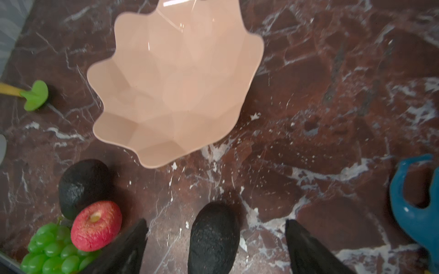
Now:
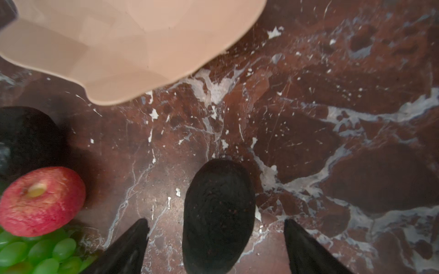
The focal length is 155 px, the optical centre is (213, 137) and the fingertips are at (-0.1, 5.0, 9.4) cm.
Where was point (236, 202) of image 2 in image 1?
[223, 233]
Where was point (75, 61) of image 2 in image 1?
[131, 135]
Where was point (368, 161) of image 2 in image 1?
[323, 209]
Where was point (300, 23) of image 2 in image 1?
[271, 111]
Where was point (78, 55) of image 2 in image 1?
[133, 130]
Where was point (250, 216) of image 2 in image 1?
[233, 244]
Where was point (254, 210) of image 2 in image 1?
[238, 241]
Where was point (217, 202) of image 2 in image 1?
[211, 233]
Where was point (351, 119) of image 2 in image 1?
[308, 177]
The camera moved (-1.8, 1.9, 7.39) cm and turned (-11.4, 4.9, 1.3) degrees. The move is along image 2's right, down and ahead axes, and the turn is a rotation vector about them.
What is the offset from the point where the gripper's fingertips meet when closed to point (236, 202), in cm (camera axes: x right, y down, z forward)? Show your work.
Match in image 1: (223, 233)
Lens distortion: small
Corrected for the turn = (223, 233) rotated by (11.4, -4.9, -1.3) degrees = (211, 194)
Parallax in x = 211 − 236 = -25 px
Pixels from centre = 211 − 213 = -2 px
Depth = (focal length × move right − pixels from centre × move ahead) / parallax = (155 × (-1.8) − (-2) × 7.39) / (-25) = (-279 − (-14.78)) / (-25) = -264.22 / (-25) = 10.6 cm
Right of the camera ≈ 1.5 cm
Down from the camera ≈ 4.2 cm
From the fingertips = (right, down, depth) − fingertips = (1.5, 4.2, 10.6) − (-0.1, 5.0, 9.4) = (1.6, -0.8, 1.2) cm
Is that point where the fingertips would close? maybe
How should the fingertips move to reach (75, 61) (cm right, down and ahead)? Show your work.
Match in image 1: (131, 135)
Lens distortion: small, but non-square pixels can throw off triangulation
Estimated depth ≈ 13.3 cm
Right of the camera ≈ -11.9 cm
Down from the camera ≈ -6.1 cm
From the fingertips = (right, down, depth) − fingertips = (-11.9, -6.1, 13.3) − (-0.1, 5.0, 9.4) = (-11.8, -11.1, 3.9) cm
Is that point where the fingertips would close? no
